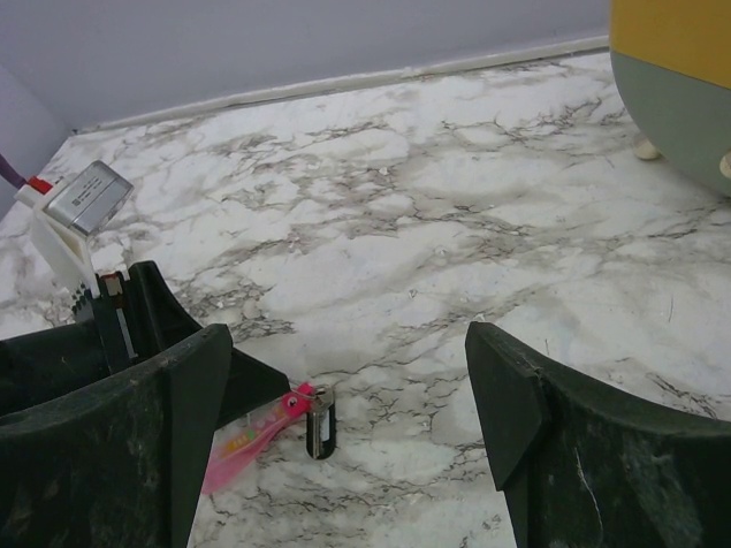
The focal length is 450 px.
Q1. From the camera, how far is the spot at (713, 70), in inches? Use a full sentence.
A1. The spot at (713, 70) appears at a camera distance of 10.2 in.

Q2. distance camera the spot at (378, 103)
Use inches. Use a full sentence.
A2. From where the picture was taken, the spot at (378, 103) is about 20.6 in away.

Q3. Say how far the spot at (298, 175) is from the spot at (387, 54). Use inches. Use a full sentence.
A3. The distance from the spot at (298, 175) to the spot at (387, 54) is 7.9 in.

